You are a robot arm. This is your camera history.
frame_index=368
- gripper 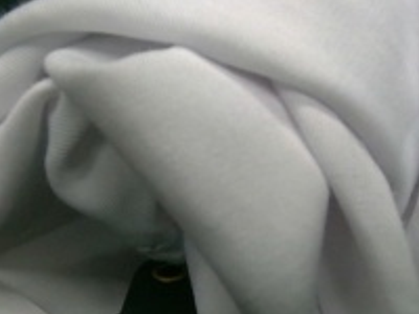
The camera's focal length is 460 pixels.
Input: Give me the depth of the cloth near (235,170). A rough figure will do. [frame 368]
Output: around 59 mm
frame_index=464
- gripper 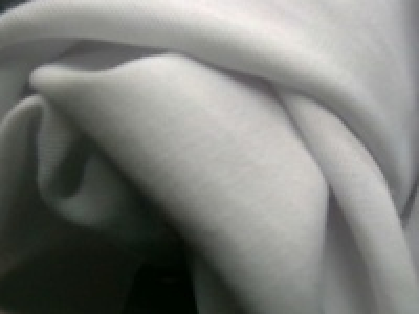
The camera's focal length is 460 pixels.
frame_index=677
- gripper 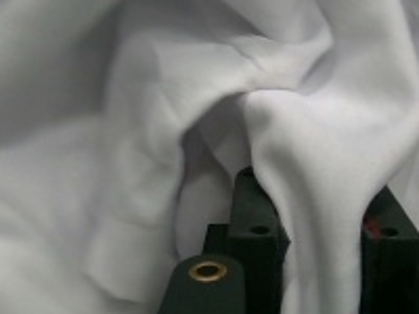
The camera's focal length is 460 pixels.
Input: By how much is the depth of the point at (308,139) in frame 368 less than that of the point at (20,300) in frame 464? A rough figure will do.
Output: 26 mm
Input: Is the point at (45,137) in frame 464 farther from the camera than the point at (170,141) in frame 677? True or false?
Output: false
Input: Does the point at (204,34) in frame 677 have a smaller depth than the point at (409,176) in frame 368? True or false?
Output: false
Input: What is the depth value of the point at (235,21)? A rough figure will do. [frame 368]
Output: around 63 mm
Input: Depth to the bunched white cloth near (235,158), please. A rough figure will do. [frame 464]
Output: around 60 mm
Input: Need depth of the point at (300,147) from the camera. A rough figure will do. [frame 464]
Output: around 63 mm
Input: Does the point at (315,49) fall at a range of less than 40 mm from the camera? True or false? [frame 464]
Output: false
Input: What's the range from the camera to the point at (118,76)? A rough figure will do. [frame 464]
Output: around 63 mm
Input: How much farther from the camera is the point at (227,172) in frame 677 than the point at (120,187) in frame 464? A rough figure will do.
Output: 30 mm
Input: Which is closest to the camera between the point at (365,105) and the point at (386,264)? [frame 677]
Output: the point at (386,264)
